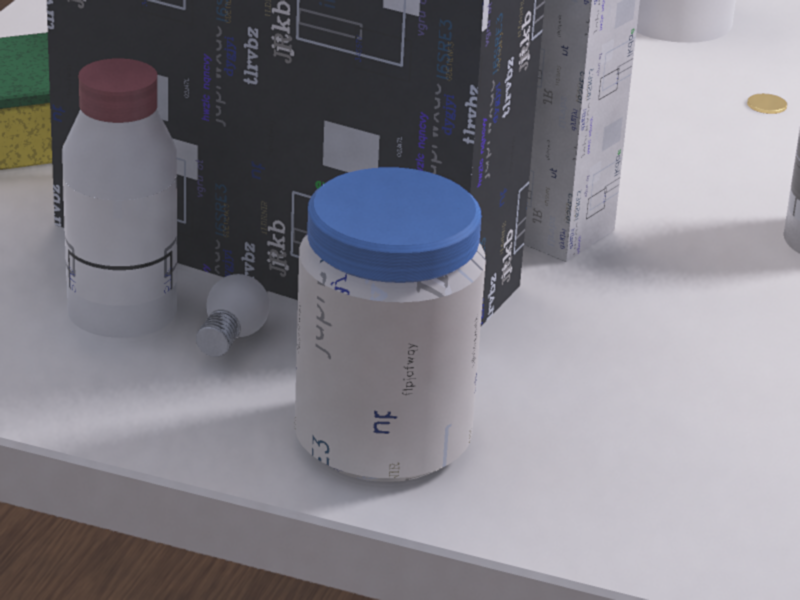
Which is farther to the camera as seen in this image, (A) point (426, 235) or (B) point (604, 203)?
(B) point (604, 203)

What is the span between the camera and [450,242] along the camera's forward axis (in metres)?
0.778

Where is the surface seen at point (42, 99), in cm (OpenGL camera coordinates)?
(-15.9, 8.9, -100.5)

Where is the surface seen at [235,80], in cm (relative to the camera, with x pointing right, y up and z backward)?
(-6.5, 8.7, -89.5)

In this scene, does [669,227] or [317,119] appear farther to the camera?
[669,227]

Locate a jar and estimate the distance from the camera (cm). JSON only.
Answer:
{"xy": [388, 323], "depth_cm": 78.2}

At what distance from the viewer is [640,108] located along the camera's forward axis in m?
1.103

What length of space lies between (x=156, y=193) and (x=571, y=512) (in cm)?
20.5

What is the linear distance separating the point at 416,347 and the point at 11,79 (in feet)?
1.019

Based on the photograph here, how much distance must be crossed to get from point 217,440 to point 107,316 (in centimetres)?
8.5

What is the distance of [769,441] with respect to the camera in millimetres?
859

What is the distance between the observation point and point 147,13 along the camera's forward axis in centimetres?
90.0

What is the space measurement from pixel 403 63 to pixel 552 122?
0.361 feet

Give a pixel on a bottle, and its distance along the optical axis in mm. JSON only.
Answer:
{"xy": [120, 204], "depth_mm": 869}

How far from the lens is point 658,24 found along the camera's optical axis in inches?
46.10

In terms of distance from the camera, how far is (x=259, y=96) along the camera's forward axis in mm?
893

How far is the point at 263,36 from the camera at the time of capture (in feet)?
2.883

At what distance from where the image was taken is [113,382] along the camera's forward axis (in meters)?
0.872

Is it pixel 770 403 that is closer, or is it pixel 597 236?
pixel 770 403
